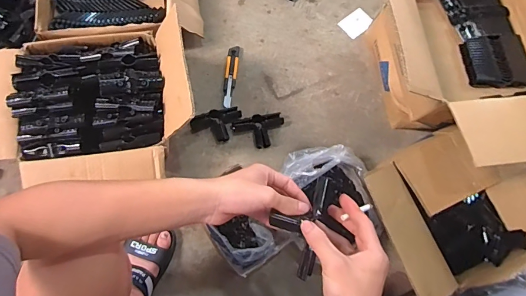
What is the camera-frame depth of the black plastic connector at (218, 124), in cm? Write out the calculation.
Opposite edges: (189, 123), (242, 116)
True size across the line of sight ≈ 13.9 cm
Apparent size = sqrt((242 - 189)^2 + (123 - 116)^2) = 53 px
Focal length ≈ 360 px
Depth = focal length * true size / apparent size = 360 * 13.9 / 53 = 94.4 cm
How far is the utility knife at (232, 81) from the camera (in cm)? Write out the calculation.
Opposite edges: (235, 46), (225, 108)
True size across the line of sight ≈ 17.4 cm
Apparent size = sqrt((235 - 225)^2 + (108 - 46)^2) = 63 px
Depth = focal length * true size / apparent size = 360 * 17.4 / 63 = 99.4 cm
